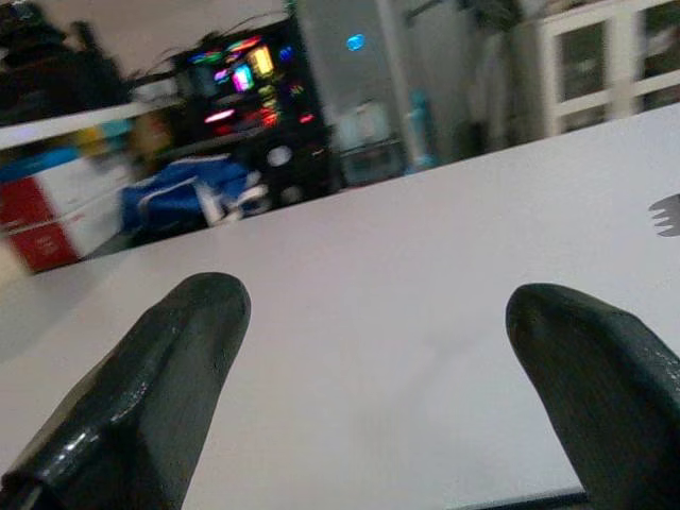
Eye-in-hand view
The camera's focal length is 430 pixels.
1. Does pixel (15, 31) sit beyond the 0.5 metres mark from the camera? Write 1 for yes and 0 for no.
1
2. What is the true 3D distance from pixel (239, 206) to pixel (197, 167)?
0.133 metres
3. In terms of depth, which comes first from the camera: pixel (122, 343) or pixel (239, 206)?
Pixel (122, 343)
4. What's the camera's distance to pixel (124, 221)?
0.995 metres
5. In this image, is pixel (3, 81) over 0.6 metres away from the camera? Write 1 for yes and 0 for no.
1
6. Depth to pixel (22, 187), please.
0.881 metres
